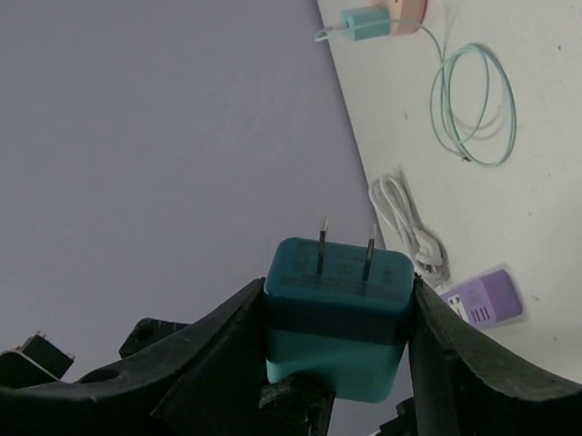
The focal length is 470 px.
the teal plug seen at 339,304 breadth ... 3.8 centimeters
